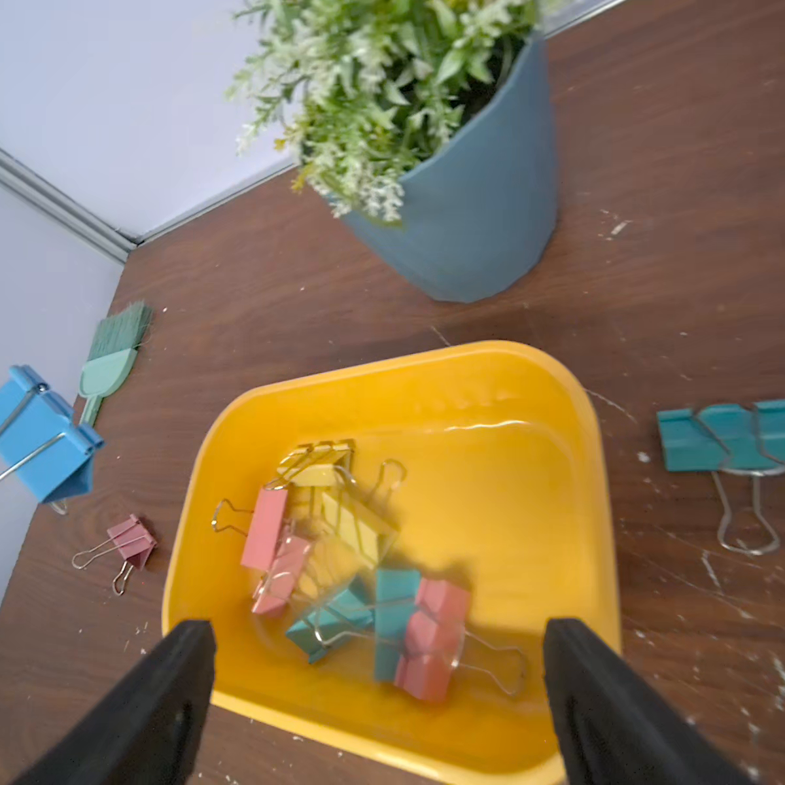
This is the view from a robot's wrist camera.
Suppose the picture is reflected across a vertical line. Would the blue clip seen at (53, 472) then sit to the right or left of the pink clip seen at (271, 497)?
right
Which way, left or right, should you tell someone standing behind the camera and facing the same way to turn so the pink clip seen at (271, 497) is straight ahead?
left
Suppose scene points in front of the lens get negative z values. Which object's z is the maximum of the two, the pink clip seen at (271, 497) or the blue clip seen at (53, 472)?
the blue clip
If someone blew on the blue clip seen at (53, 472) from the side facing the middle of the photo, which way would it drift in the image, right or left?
left
